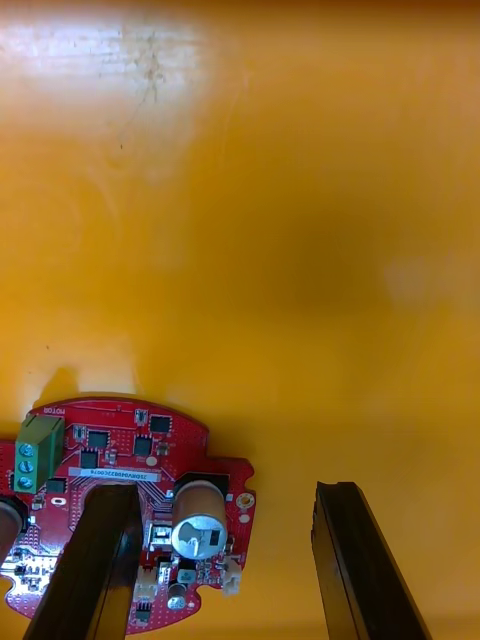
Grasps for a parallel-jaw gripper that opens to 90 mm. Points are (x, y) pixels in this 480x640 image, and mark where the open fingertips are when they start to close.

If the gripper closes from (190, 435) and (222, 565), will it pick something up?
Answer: Yes

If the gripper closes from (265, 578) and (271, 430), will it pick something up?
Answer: No

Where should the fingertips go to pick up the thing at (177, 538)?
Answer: [[136, 506], [258, 503]]

